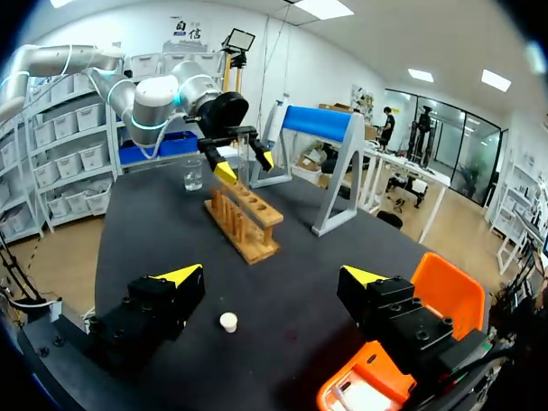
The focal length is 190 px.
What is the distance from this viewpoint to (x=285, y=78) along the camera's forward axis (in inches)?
101.84

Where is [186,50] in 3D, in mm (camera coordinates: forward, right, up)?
(1566, -1078, 1902)

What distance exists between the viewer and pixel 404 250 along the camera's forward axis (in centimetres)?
37.2

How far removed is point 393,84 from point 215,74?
5564 mm

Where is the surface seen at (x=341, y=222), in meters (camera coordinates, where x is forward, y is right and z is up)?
(0.462, 0.172, -0.044)

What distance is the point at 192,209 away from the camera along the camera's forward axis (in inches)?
18.61

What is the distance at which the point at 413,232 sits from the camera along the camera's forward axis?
1.779 meters

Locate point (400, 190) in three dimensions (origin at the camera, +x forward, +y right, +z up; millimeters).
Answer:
(2942, 2324, 269)

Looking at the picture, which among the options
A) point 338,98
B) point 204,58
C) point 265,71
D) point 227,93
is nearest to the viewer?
point 227,93

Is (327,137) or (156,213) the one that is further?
(156,213)

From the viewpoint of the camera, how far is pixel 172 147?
1.616 metres

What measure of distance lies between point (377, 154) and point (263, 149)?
5.469 ft

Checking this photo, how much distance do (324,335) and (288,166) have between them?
54.9cm

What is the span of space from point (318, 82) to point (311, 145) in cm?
127.6

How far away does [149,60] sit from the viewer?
1.076 meters

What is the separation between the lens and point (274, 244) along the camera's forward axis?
1.191 ft

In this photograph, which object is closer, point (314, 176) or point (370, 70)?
point (314, 176)

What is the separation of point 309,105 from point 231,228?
338.5 centimetres

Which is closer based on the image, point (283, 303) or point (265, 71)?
point (283, 303)

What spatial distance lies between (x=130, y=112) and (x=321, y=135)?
1.601 feet

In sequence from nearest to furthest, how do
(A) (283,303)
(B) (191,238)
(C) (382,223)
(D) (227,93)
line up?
(A) (283,303), (D) (227,93), (B) (191,238), (C) (382,223)

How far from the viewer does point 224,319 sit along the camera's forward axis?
0.678ft

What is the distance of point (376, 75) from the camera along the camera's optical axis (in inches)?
153.51
